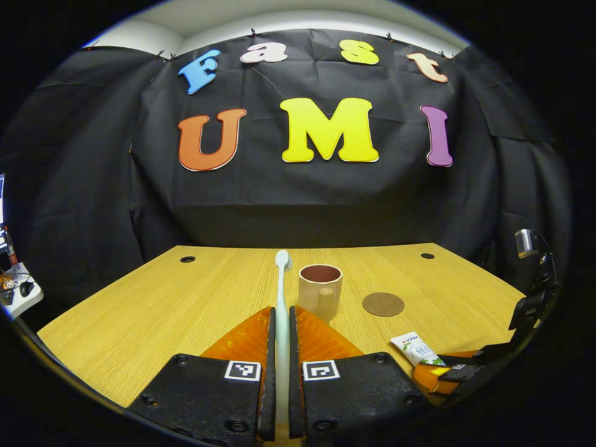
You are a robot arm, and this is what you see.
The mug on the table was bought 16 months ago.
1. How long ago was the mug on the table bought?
16 months ago
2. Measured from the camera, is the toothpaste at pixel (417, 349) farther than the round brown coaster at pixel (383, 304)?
no
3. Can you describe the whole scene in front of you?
A gripper with orange fingers holds a pale toothbrush over a light wooden table with a mug, a round brown coaster and a toothpaste tube. Another robot gripper reaches in from the right. Behind the table, colorful letters spelling 'Fast UMI' hang on a black curtain.
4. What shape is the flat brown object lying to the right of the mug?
It is round, like a disc.
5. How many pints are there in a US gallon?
8 pints
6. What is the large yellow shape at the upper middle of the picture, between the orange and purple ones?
The letter M
